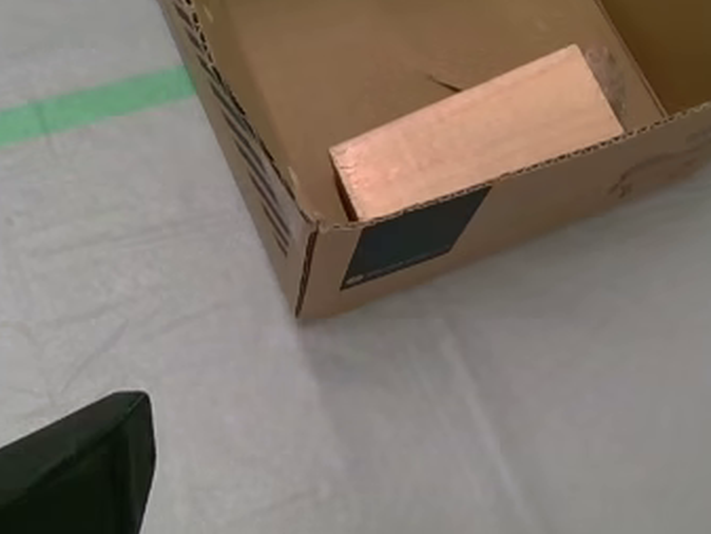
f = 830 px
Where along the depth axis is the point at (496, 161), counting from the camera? 35.0 cm.
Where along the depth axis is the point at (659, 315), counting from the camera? 38.2 cm.
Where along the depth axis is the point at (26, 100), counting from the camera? 38.2 cm.
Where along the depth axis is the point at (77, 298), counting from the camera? 35.1 cm.
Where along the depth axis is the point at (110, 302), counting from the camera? 35.2 cm.
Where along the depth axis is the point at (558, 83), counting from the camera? 35.9 cm.
